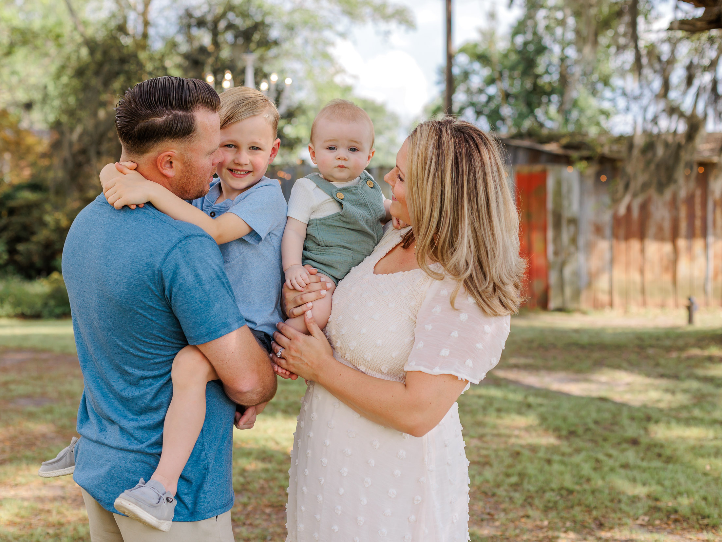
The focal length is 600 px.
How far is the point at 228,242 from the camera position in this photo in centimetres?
192

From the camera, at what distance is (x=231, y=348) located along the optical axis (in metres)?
1.55

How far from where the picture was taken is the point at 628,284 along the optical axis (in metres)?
11.8

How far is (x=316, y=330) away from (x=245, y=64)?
12978 mm

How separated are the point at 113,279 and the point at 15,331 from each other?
9.68 metres

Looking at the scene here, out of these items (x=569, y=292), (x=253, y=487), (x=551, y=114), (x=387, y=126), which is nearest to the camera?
(x=253, y=487)

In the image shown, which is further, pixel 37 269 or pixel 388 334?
pixel 37 269

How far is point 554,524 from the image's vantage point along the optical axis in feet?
11.9

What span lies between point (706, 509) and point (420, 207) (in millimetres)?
3260

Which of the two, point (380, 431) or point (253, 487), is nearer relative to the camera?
point (380, 431)

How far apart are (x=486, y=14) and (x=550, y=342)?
57.6 ft

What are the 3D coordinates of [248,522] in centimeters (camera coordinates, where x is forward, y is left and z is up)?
(361, 68, -152)

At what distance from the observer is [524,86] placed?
21050mm

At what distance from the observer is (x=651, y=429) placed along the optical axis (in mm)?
5144

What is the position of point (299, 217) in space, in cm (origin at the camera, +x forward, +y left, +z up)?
(213, 22, 19)

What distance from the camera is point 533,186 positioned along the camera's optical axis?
459 inches

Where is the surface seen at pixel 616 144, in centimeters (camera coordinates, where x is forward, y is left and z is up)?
(1161, -490, 242)

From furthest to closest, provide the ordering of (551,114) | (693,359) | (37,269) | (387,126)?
1. (387,126)
2. (551,114)
3. (37,269)
4. (693,359)

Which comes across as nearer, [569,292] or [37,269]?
[569,292]

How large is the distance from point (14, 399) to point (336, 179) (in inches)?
199

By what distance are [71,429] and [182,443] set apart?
407 cm

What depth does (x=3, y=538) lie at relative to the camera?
324 cm

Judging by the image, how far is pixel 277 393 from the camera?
6.32m
